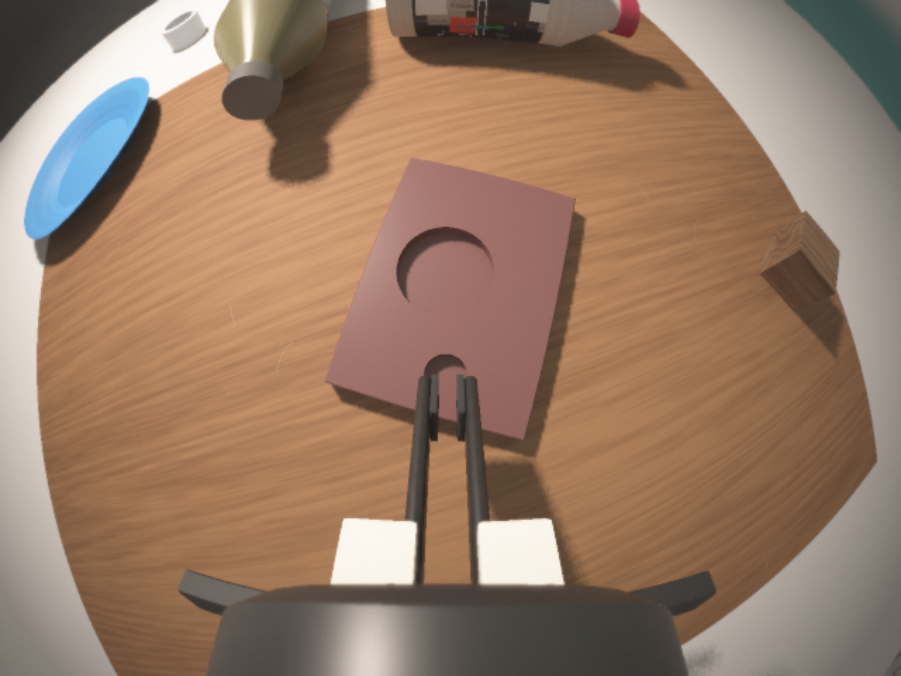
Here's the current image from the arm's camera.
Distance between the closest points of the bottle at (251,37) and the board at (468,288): 0.074 meters
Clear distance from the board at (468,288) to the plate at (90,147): 0.199 meters
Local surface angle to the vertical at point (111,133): 90 deg
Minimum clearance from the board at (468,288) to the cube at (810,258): 0.116 meters
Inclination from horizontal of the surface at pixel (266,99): 90 deg
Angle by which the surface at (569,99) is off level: 0 deg
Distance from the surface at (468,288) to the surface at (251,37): 0.170 meters
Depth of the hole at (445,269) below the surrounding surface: 0.005 meters
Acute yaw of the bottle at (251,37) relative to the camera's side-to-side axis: 81 deg
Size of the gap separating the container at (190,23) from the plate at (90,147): 0.056 meters
